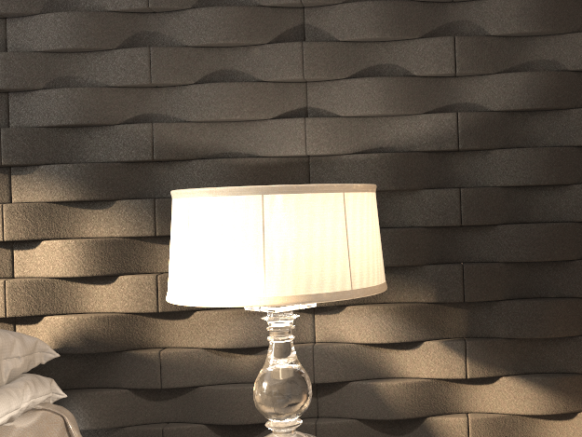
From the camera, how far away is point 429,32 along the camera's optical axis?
6.98ft

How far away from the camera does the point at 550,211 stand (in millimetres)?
2087

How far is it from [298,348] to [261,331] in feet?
0.36

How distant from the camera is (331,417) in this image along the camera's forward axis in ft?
7.23

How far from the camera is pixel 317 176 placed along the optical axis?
220cm

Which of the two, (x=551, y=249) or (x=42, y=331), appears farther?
(x=42, y=331)

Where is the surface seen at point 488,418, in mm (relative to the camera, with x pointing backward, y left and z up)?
(-2099, -511, -524)

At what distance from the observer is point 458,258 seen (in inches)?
84.3

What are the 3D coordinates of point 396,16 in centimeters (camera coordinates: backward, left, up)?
(-211, -27, 53)

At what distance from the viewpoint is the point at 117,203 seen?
2267mm

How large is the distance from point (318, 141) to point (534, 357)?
2.64ft

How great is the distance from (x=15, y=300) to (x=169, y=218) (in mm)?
458

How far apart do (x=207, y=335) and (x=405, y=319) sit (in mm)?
523

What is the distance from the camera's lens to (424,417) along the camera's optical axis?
7.03 ft

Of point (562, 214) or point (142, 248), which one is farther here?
point (142, 248)

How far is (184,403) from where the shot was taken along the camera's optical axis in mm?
2263

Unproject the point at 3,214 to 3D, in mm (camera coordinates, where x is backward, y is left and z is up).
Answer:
(-2301, 742, 12)

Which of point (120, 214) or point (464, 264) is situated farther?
point (120, 214)

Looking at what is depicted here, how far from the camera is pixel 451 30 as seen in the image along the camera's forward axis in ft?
6.99

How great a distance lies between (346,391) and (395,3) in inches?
40.5

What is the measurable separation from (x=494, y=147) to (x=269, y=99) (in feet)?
1.99
